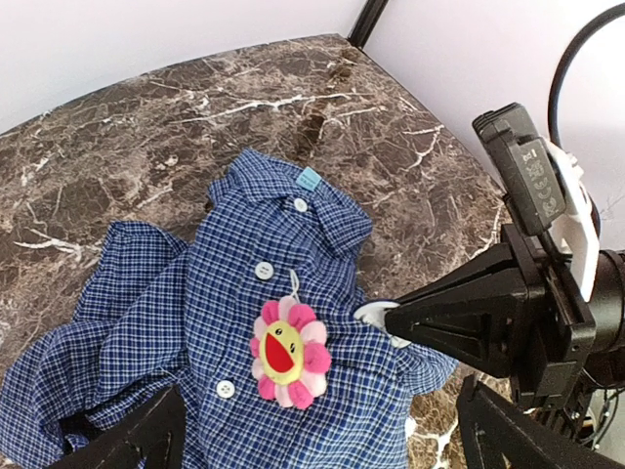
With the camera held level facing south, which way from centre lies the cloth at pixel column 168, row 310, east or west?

East

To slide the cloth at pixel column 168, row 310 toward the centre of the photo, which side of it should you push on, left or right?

Left

